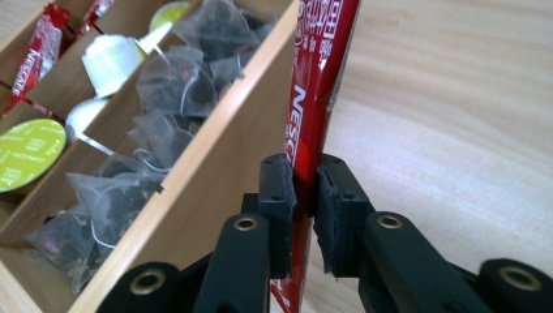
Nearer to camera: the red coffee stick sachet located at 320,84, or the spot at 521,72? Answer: the red coffee stick sachet located at 320,84
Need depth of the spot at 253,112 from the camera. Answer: 15.5cm
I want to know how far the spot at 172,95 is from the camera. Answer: 16.6cm
